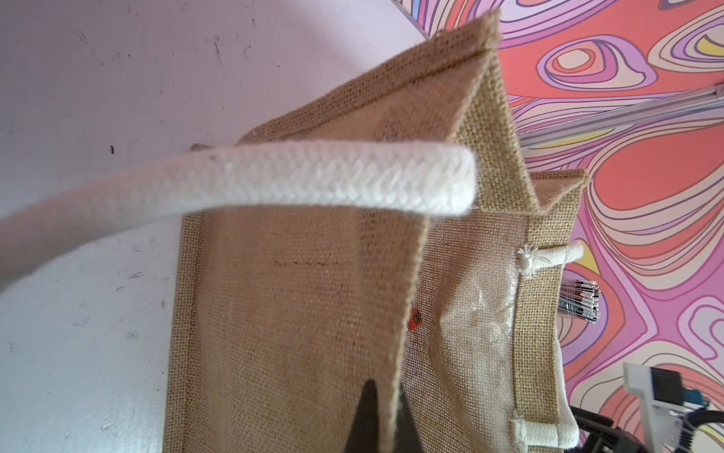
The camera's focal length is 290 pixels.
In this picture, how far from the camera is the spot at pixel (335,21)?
368 millimeters
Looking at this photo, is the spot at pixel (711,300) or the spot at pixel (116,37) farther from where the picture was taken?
The spot at pixel (711,300)
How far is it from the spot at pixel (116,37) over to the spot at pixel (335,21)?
233 millimeters
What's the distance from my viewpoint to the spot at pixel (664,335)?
614 millimeters
